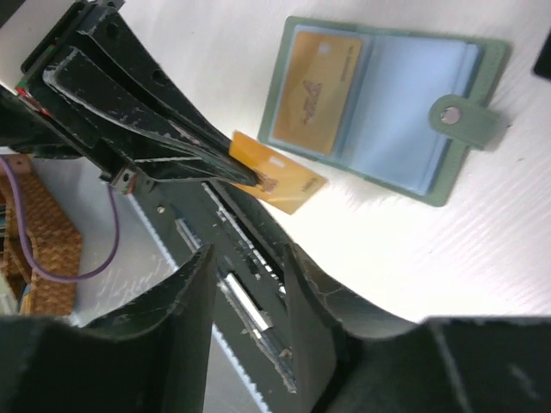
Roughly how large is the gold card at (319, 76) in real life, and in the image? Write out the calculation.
Physical span ≈ 8.5 cm
Opposite edges: (301, 147), (330, 35)
Span in pixels = √((330 - 301)² + (147 - 35)²) = 116 px
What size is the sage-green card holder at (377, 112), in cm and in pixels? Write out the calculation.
Physical span ≈ 16.9 cm
Opposite edges: (273, 76), (503, 132)
Span in pixels = √((503 - 273)² + (132 - 76)²) = 237 px
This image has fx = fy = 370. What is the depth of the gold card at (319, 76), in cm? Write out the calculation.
Depth = focal length × physical span / span in pixels = 370 × 8.5 / 116 = 27.1 cm
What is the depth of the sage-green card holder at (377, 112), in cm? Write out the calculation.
Depth = focal length × physical span / span in pixels = 370 × 16.9 / 237 = 26.4 cm
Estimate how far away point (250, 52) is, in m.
0.347
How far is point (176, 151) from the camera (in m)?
0.229
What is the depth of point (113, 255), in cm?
57.2
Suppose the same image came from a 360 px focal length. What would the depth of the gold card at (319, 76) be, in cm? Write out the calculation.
Depth = focal length × physical span / span in pixels = 360 × 8.5 / 116 = 26.4 cm
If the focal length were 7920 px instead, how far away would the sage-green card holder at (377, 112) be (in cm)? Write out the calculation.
Depth = focal length × physical span / span in pixels = 7920 × 16.9 / 237 = 564.8 cm
